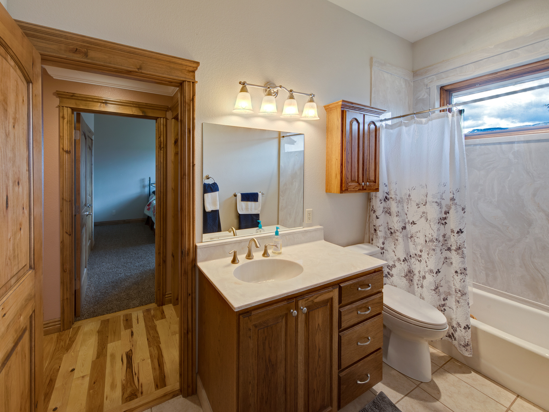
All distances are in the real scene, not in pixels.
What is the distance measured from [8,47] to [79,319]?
2447 millimetres

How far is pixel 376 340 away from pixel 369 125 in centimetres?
167

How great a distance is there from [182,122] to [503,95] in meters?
2.08

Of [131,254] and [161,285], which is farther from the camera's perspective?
[131,254]

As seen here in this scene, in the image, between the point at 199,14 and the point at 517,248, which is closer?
the point at 199,14

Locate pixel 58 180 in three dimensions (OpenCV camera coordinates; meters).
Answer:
(-1.77, -0.21, 2.26)

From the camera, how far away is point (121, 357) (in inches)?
82.1

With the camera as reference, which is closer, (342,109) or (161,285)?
(342,109)

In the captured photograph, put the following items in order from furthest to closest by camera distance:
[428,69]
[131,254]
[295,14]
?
[131,254] > [428,69] > [295,14]

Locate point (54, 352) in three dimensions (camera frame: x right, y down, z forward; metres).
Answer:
(-1.68, 1.12, 2.10)

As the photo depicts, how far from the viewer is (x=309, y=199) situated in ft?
7.22

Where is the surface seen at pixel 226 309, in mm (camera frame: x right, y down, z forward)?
(-225, 486, 1270)

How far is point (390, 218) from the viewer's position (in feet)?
7.97

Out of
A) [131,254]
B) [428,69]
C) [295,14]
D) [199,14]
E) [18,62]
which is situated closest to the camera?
[18,62]

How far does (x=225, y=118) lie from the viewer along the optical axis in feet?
5.83

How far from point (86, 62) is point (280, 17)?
1.31m

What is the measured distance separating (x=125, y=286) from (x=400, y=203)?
3.24 meters

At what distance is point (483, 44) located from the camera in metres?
2.26

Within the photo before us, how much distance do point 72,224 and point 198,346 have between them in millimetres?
1593

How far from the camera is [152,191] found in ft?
23.4

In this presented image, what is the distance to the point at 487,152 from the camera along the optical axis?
88.6 inches

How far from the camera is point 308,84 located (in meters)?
2.10

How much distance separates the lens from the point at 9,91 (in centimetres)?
100
